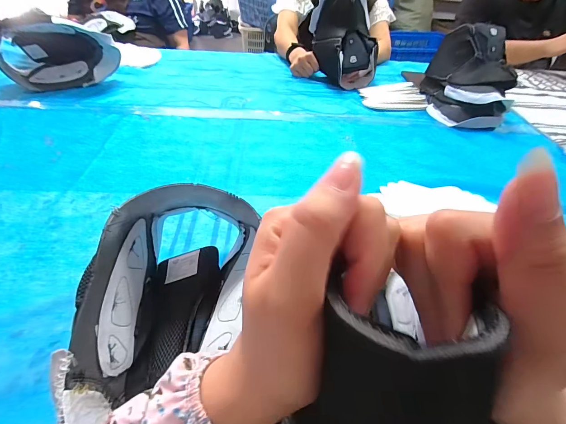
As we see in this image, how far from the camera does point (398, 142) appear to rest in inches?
26.12

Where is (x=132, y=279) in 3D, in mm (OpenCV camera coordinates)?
(-151, 67, 308)

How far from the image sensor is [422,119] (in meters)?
0.756

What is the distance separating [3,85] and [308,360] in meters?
1.079

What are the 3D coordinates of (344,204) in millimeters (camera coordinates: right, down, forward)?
(22, -3, 109)

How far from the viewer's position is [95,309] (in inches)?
10.32

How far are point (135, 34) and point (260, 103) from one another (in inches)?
37.71

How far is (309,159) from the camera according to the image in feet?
1.985

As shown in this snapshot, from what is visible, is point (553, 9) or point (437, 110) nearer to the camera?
point (437, 110)

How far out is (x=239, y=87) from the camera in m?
0.827

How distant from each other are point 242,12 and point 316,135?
234.6 centimetres

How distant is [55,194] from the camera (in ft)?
1.619

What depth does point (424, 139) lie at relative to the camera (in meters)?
0.687

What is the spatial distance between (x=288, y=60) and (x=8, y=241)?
33.57 inches

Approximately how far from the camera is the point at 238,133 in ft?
2.148

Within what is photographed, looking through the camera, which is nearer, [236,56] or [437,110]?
[437,110]

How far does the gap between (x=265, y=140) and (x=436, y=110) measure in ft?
1.472

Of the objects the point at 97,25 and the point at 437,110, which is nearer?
the point at 437,110

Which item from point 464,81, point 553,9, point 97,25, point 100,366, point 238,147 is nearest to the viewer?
point 100,366

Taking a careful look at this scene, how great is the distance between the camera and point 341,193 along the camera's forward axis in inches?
4.32

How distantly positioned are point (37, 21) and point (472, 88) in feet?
3.258

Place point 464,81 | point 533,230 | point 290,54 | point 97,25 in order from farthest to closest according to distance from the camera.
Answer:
point 97,25, point 290,54, point 464,81, point 533,230

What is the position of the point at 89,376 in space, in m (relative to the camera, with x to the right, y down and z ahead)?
(-0.158, 0.134, 0.251)
